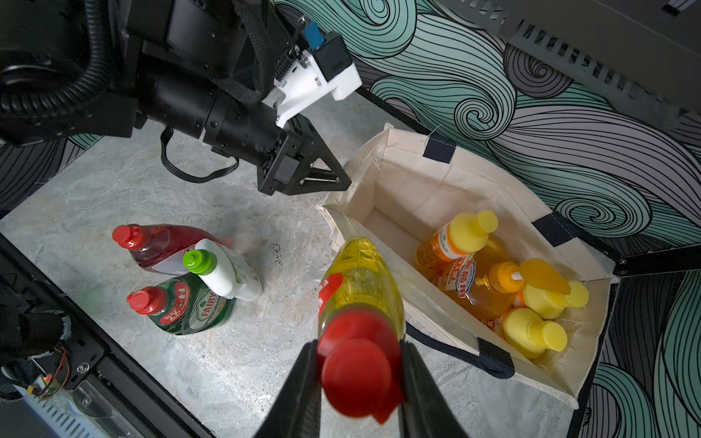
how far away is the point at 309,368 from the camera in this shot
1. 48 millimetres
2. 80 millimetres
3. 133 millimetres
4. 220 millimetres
2
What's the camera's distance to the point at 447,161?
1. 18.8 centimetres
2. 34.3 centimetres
2
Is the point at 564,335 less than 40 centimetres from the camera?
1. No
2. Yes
2
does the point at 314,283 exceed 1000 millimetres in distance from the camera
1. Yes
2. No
2
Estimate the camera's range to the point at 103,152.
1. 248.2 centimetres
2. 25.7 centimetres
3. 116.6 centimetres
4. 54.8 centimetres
4
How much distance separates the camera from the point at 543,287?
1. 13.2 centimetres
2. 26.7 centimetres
2
